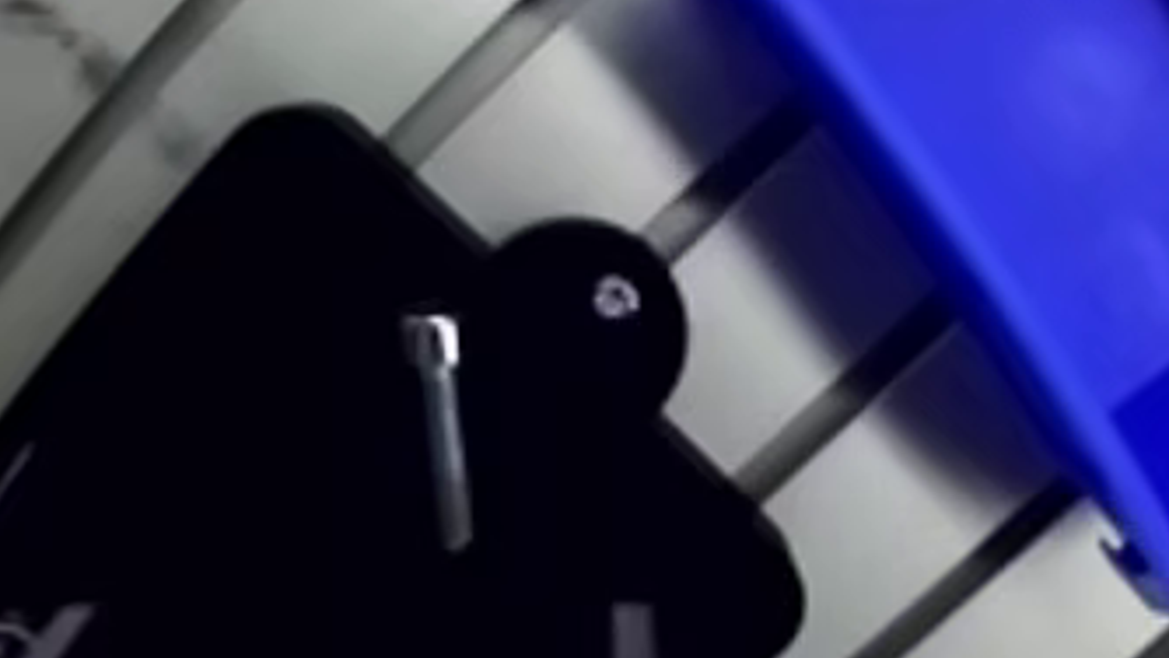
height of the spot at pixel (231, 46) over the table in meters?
about 0.000 m
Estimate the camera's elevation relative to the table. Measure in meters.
about 0.264 m
